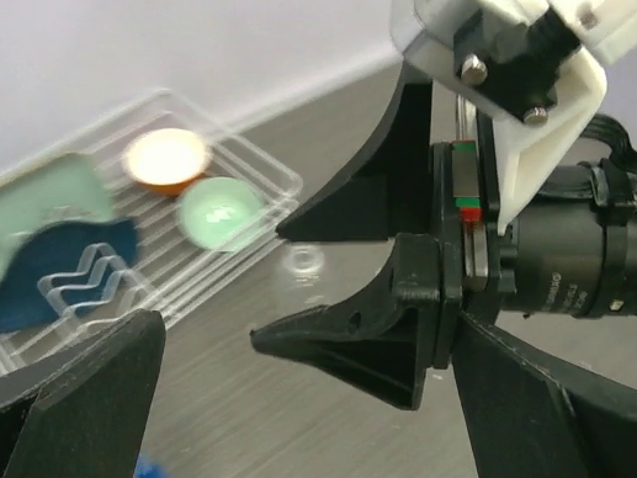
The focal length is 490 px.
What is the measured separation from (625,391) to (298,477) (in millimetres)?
495

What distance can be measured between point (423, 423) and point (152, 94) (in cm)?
58.9

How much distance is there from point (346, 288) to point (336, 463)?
221mm

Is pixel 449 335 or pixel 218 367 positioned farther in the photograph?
pixel 218 367

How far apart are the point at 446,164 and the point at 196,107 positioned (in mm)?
664

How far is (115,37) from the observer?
638 millimetres

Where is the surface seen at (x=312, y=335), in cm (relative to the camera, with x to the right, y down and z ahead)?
(-0.3, 3.9, 19.6)

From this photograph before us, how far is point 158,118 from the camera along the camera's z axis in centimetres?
74.9

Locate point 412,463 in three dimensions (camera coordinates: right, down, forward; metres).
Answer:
(0.103, 0.247, 0.521)

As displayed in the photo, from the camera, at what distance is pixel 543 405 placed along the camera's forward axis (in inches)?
3.40

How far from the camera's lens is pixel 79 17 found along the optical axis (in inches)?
23.50

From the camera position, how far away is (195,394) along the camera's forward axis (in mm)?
564

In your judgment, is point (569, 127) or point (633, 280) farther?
point (633, 280)

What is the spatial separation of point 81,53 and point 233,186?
0.844 ft

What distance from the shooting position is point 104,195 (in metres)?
0.661

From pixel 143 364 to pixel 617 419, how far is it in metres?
0.110

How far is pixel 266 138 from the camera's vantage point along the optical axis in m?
0.810

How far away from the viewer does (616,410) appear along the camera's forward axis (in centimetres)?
7.0

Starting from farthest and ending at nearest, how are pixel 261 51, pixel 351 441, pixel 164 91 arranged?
pixel 261 51 → pixel 164 91 → pixel 351 441

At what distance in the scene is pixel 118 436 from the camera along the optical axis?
112 mm

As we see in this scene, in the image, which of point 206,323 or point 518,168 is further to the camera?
point 206,323

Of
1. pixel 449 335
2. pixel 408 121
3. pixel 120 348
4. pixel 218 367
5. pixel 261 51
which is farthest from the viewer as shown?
pixel 261 51

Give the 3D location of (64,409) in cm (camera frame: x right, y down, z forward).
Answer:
(-4.7, 3.2, 8.7)
